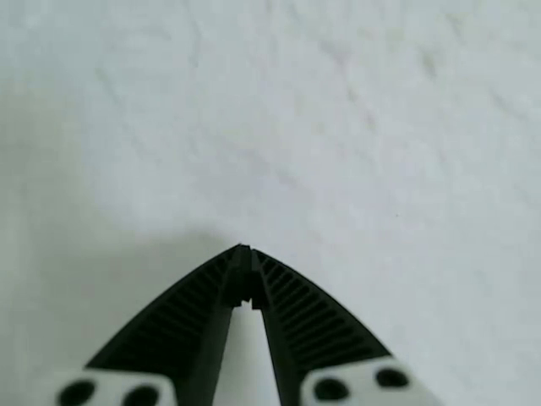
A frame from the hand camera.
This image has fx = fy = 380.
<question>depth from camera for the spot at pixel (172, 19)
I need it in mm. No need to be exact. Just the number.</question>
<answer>147</answer>
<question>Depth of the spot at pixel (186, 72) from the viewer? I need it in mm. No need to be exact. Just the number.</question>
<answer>145</answer>
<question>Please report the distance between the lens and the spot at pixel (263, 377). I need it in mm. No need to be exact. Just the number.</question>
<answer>131</answer>
